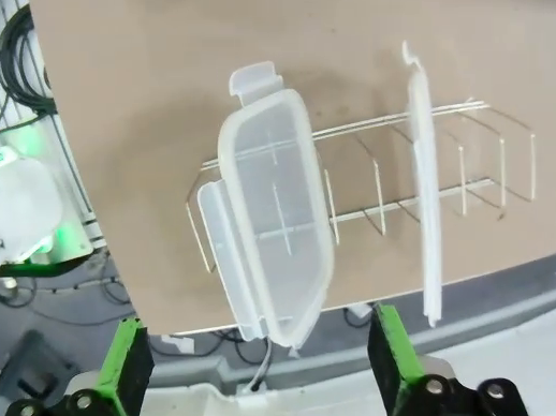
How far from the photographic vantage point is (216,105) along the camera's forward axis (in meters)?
0.369

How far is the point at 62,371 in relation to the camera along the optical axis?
1.581 metres

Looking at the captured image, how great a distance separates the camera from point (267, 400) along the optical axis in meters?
1.501

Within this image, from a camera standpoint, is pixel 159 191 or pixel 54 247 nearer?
pixel 159 191

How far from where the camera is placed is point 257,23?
340 millimetres

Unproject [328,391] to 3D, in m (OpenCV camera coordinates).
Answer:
(0.221, 0.759, 1.491)

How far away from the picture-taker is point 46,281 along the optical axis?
146.5cm

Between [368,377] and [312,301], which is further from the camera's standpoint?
[368,377]

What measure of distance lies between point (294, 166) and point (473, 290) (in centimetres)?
152.3

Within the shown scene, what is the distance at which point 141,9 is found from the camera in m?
0.331

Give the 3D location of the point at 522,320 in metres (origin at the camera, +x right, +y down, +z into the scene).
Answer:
(1.134, 0.493, 1.502)

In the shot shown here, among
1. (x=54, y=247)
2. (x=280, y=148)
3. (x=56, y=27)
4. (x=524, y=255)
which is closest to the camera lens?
(x=280, y=148)

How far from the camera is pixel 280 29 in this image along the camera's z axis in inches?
13.50

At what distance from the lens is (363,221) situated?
41.1cm

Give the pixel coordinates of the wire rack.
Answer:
(392,118)

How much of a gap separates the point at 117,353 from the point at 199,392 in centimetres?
165.7

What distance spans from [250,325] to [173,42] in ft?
0.881

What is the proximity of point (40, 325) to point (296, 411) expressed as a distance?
1245 mm

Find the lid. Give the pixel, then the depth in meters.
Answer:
[275, 224], 0.290 meters
